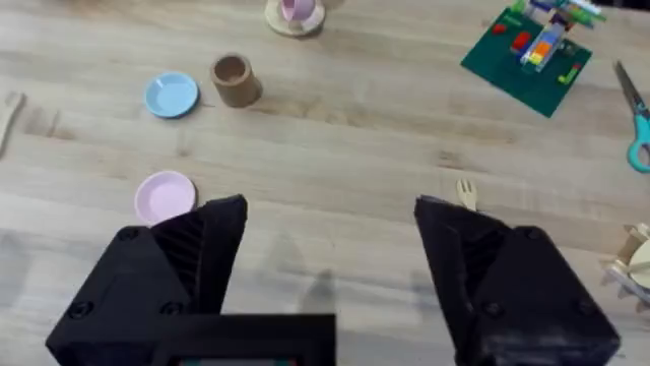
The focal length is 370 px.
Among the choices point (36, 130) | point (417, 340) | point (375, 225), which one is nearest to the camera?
point (417, 340)

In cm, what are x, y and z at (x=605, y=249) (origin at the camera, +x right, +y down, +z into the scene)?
(37.2, 9.7, 49.9)

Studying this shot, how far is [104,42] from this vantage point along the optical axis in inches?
23.83

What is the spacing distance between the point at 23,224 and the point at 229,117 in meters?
0.305

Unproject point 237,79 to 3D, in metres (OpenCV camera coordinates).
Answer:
(-0.135, -0.144, 0.545)

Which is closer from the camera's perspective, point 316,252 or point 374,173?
point 316,252

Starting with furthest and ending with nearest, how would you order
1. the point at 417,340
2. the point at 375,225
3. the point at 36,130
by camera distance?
1. the point at 36,130
2. the point at 375,225
3. the point at 417,340

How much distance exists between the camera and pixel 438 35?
0.627 metres

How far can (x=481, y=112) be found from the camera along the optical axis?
0.572m

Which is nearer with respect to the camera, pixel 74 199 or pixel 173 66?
pixel 74 199

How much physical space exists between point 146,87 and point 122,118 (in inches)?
2.29

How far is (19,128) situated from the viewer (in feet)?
1.785

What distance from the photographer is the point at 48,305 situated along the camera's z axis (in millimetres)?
459

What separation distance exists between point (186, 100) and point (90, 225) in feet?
0.715

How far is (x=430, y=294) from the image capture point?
1.554 feet

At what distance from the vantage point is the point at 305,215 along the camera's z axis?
50.6 centimetres

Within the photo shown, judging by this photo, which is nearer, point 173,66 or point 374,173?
point 374,173

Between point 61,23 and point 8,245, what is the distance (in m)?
0.371

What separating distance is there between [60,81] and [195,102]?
0.218m

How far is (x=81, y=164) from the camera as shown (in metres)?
0.526

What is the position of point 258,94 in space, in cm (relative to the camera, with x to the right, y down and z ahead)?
(-10.8, -12.7, 56.5)

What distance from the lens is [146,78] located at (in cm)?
58.1

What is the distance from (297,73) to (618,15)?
0.574 metres
